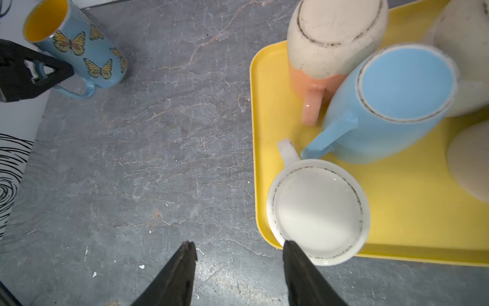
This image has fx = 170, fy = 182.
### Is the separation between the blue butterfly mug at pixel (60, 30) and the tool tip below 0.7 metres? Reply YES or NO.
YES.

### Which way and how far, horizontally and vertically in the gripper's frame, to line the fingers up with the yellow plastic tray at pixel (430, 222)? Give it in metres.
right: 0.200, down: 0.052

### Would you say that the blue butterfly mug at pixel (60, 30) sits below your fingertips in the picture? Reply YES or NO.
NO.

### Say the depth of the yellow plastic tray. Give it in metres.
0.176

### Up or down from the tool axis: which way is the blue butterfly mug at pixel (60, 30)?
up

